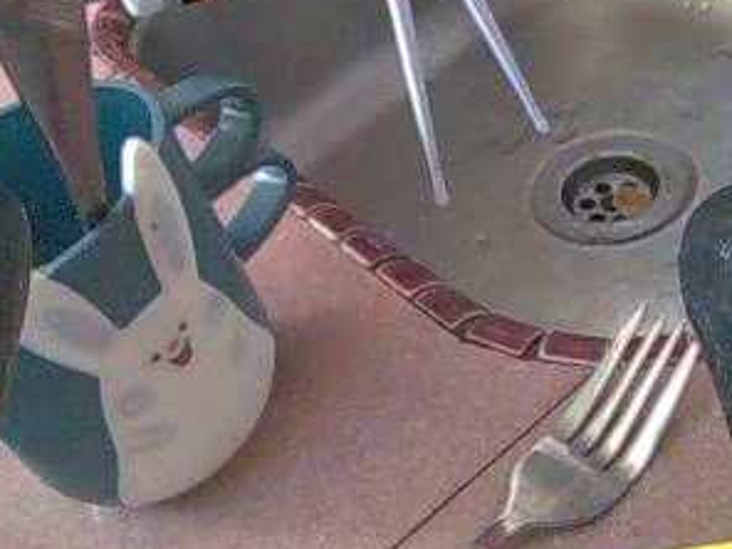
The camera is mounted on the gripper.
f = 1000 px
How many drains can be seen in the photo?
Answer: There is one drain.
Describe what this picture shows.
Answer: A teal mug with a white rabbit on it and a fork sit on a pinkish tiled counter beside a sink with a drain.
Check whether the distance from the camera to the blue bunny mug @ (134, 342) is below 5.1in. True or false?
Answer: False.
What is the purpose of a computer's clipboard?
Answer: It temporarily holds copied or cut data so that it can be pasted elsewhere.
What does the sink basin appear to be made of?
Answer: Metal, likely stainless steel
